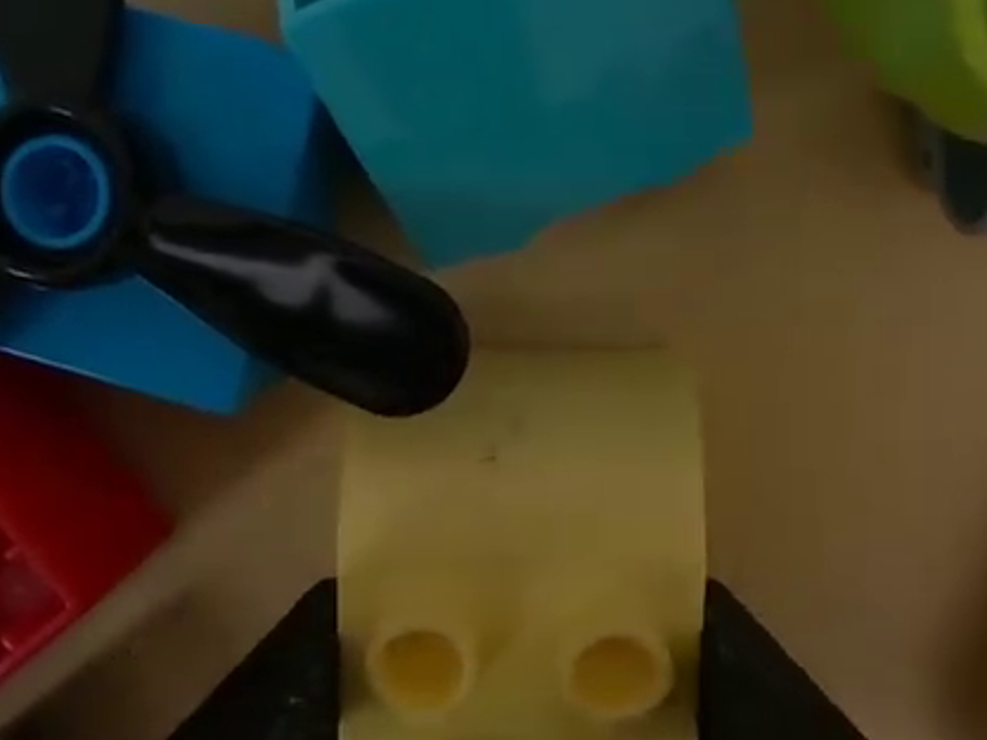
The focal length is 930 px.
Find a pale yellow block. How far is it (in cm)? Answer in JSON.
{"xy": [521, 523], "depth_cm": 7.8}
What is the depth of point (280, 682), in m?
0.070
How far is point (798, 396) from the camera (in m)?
0.098
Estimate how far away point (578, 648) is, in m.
0.076
